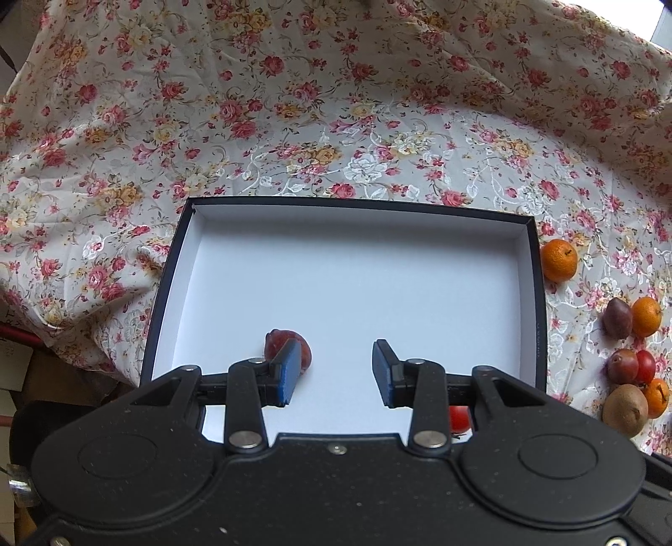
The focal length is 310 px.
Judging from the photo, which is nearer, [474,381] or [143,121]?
[474,381]

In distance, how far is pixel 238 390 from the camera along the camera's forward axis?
3.10 inches

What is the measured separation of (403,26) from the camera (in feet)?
0.89

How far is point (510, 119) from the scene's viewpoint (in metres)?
0.34

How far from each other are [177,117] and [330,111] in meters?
0.19

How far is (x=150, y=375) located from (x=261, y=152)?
278mm

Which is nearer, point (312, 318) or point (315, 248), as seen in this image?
point (312, 318)

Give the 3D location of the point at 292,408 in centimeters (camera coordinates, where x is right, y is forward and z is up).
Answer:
(-3.9, 24.1, -11.1)

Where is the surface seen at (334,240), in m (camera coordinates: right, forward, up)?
(-0.005, 0.288, 0.031)

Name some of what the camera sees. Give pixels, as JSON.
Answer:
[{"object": "dark red plum", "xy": [279, 342]}]

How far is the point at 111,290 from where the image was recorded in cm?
27.1

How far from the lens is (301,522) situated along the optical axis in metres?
0.04

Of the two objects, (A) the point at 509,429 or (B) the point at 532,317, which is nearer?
(A) the point at 509,429

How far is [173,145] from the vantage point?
12.67 inches

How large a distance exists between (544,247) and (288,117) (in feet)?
1.06

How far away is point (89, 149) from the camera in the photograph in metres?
0.26

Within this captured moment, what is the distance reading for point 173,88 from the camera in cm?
28.7

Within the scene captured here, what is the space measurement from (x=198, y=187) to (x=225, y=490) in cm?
36.1
